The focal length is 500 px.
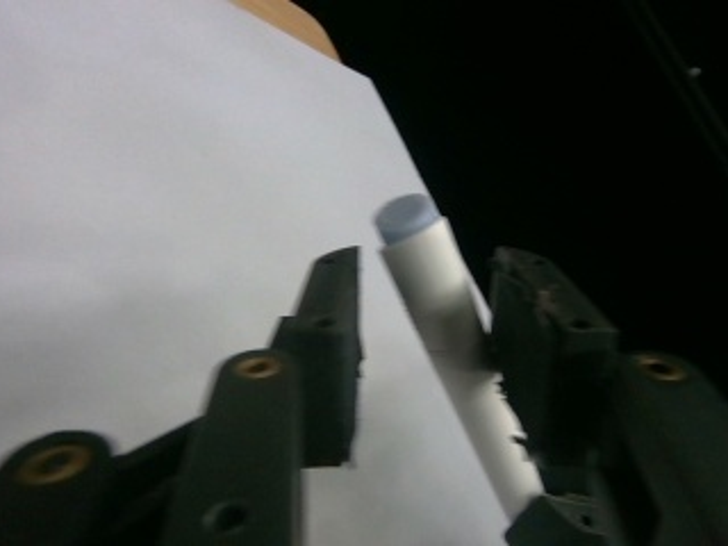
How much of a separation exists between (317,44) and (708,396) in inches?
21.06

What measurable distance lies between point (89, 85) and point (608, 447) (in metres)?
0.244

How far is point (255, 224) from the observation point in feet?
0.886

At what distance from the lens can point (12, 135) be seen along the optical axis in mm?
182

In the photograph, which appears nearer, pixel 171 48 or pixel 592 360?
pixel 592 360

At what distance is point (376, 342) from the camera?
309 mm

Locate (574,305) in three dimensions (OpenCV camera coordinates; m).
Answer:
(0.033, 0.005, 0.077)

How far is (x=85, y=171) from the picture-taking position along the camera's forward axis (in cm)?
20.0

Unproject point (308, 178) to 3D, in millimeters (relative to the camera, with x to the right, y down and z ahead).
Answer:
(-37, -64, 337)

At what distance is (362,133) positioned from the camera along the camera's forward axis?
0.455 m

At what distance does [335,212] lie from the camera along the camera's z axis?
346 millimetres

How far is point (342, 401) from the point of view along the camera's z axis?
0.078 meters

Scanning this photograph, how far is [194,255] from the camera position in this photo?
0.224 meters

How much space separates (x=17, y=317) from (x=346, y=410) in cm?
12.8

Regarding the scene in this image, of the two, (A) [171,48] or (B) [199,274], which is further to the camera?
(A) [171,48]

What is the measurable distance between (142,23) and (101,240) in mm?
151

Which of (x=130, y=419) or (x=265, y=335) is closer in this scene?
(x=130, y=419)

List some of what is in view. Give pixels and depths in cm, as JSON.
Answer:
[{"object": "white pen", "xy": [444, 331], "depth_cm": 9.3}]
